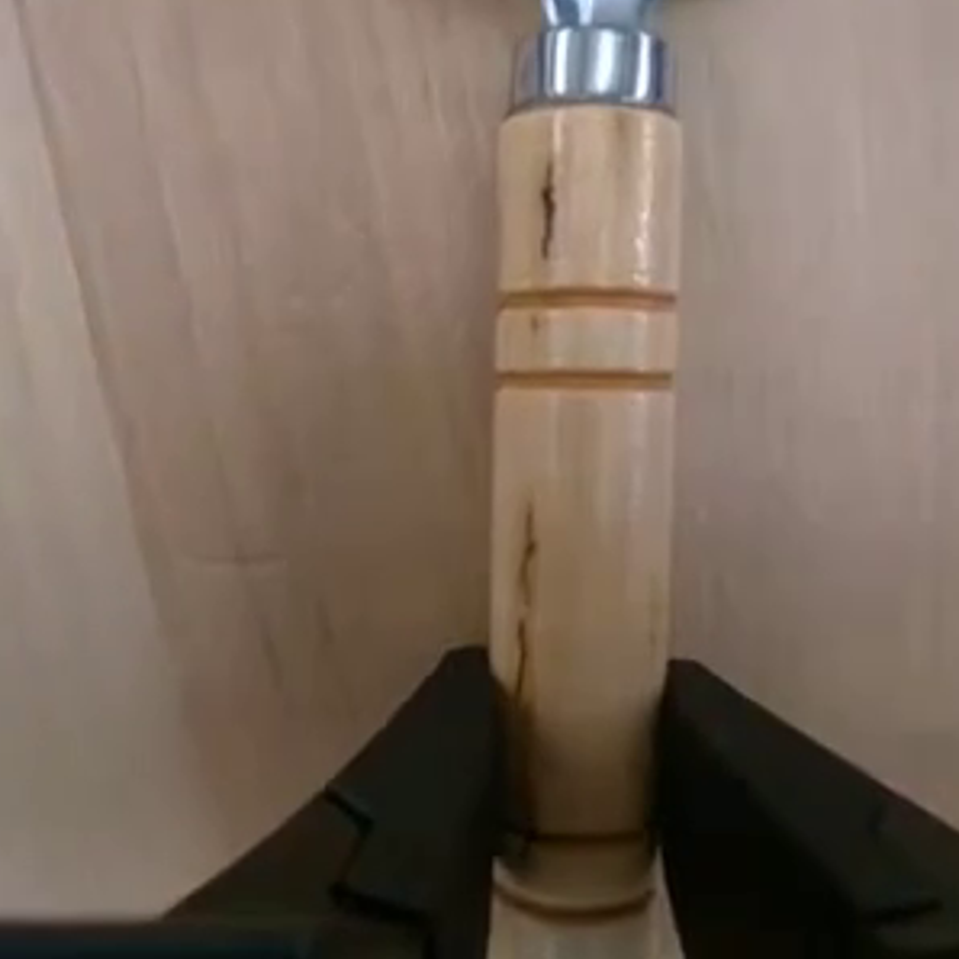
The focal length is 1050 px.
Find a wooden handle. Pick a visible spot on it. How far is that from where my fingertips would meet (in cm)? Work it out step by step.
Where the fingertips would meet: at (583, 708), depth ~ 10.9 cm
Wooden handle: at (593, 159), depth ~ 8.9 cm
Forward = object depth - fingertip depth = 8.9 - 10.9 = -2.0 cm
Right of the fingertips ~ -0.1 cm
Down from the fingertips ~ -5.0 cm
Total distance = sqrt(forward**2 + right**2 + down**2) = sqrt((-2.0)**2 + (-0.1)**2 + (-5.0)**2) = 5.4 cm
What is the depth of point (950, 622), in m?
0.107
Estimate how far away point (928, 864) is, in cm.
6.5
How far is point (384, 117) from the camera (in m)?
0.096
